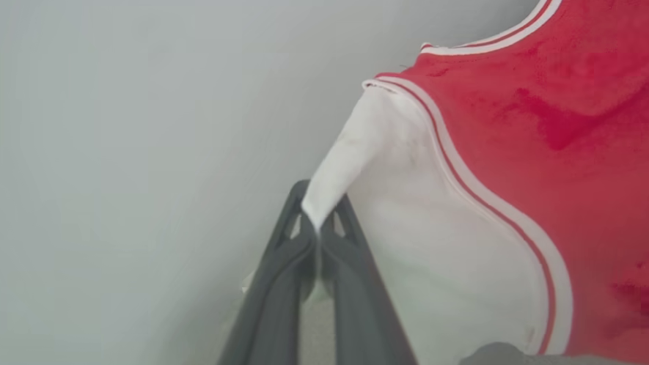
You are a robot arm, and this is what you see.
[request] What distance separates the point at (114, 303) from the camera (cm)?
[reply] 54.6 cm.
[request] Which one is farther, camera-wise: the point at (37, 69) or the point at (116, 269)?
[reply] The point at (116, 269).
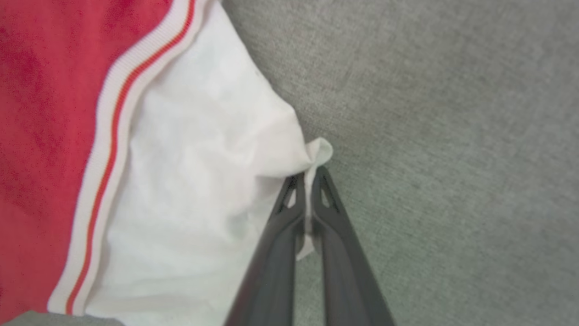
[request] What distance separates the point at (213, 223) from the camera (cm)?
[reply] 11.3 cm.
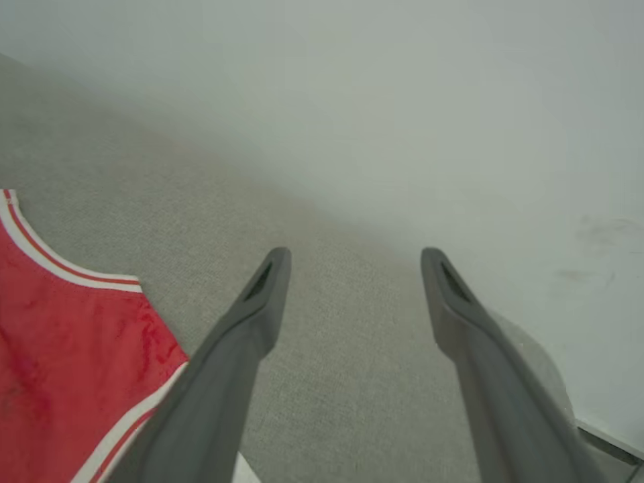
[request] What distance separates the point at (424, 349) from the camera (cm)?
[reply] 33.1 cm.
